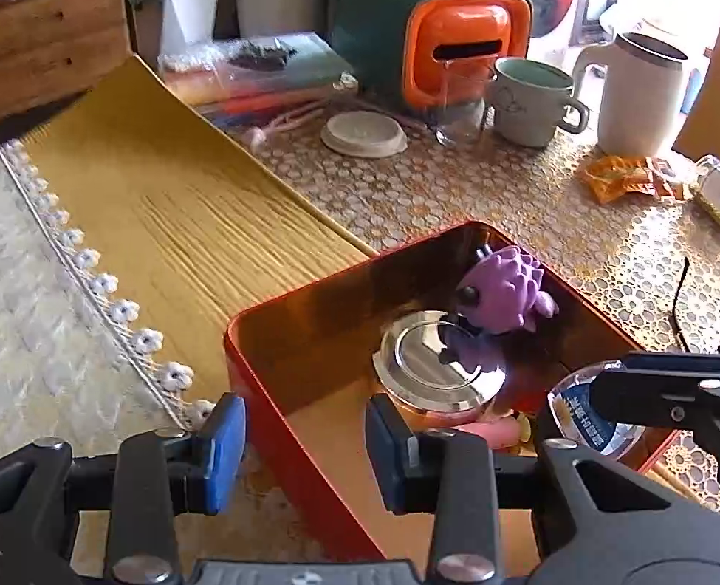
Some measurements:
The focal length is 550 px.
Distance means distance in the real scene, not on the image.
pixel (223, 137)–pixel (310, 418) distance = 29.7 cm
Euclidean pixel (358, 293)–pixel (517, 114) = 32.1 cm
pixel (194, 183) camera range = 46.6 cm
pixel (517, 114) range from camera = 52.8 cm
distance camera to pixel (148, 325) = 34.4 cm
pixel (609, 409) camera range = 17.5 cm
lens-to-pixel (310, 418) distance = 30.1 cm
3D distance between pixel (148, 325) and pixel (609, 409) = 28.2 cm
